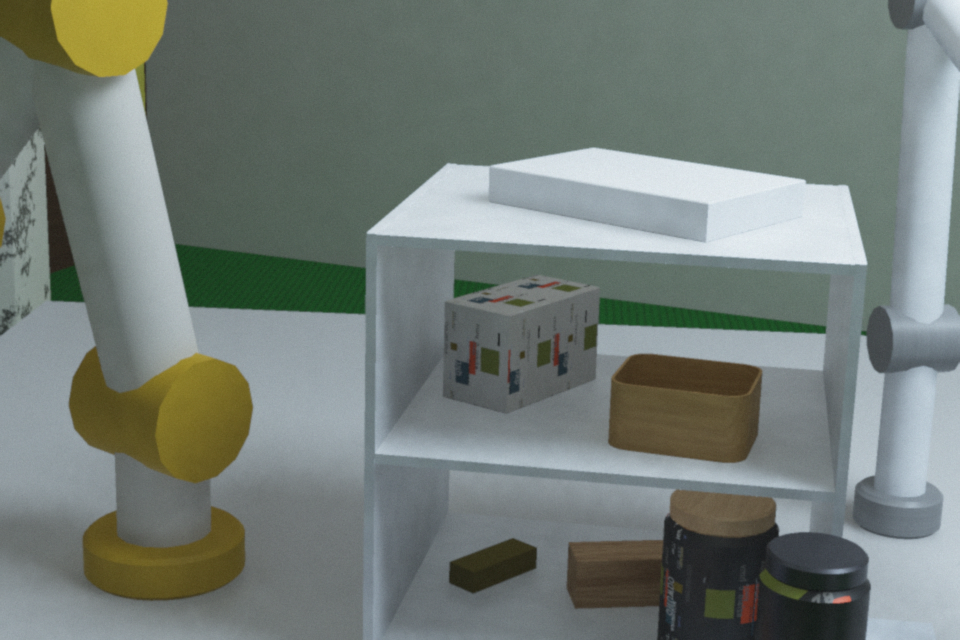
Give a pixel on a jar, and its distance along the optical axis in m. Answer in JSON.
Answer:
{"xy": [713, 564], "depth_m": 1.145}

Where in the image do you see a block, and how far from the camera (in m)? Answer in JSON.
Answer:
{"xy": [614, 573], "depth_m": 1.269}

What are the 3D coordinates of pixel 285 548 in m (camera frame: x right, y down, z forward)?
(-0.165, 0.194, 1.392)

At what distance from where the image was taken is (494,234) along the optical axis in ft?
3.652

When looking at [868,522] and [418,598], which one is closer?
[418,598]

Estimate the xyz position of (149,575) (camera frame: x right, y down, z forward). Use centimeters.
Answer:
(-25.7, 19.9, 127.5)

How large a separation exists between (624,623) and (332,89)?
3.856 meters

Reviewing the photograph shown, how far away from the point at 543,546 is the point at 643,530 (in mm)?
98

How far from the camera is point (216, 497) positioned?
4.923 ft

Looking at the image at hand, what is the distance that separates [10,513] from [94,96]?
461mm

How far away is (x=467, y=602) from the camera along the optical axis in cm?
127.9

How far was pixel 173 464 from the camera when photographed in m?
1.257

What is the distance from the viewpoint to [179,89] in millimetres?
5163

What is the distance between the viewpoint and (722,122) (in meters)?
4.506

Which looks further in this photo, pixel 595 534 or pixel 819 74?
pixel 819 74

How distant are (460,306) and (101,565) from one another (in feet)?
1.150

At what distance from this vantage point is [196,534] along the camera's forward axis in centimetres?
131.2

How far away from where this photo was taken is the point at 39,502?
147.7 centimetres

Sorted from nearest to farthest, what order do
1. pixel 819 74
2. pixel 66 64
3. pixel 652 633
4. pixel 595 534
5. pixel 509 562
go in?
pixel 66 64
pixel 652 633
pixel 509 562
pixel 595 534
pixel 819 74
